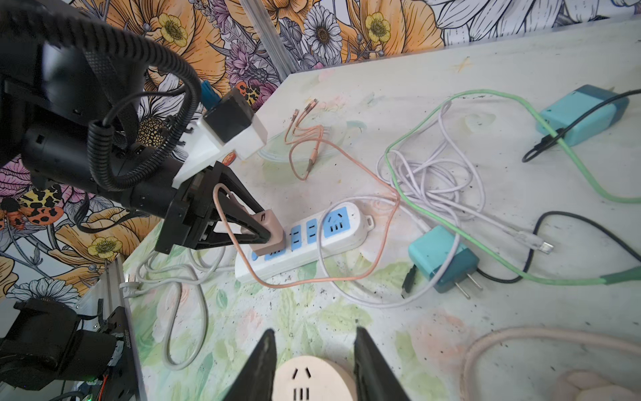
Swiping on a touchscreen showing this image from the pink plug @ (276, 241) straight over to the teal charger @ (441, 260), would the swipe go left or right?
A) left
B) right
B
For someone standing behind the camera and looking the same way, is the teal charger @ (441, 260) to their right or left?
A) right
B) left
A
